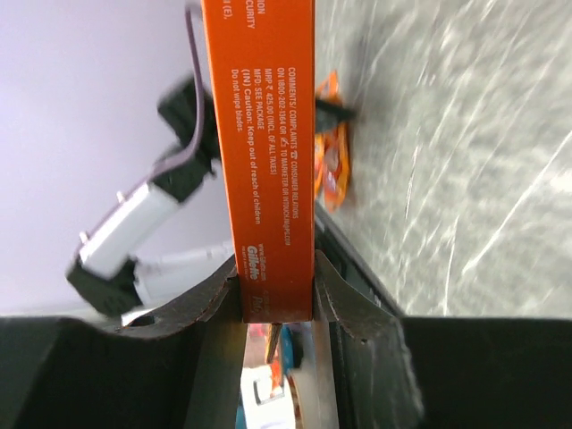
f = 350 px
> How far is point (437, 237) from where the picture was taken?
about 332 mm
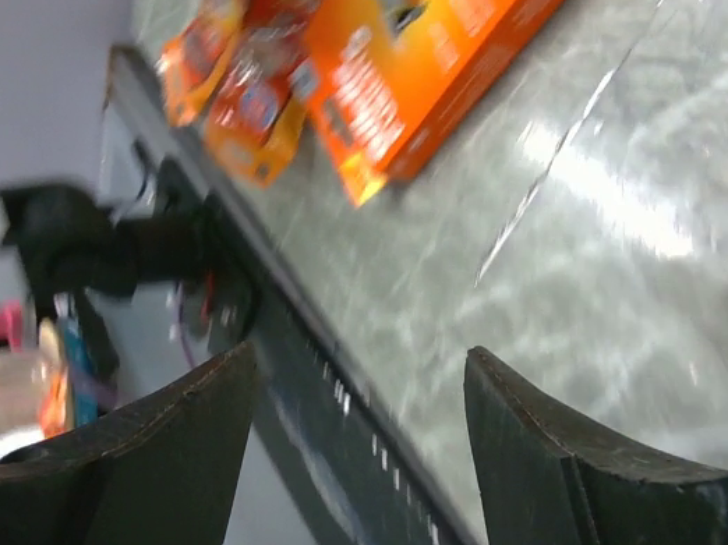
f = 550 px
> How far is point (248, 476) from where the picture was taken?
about 470 mm
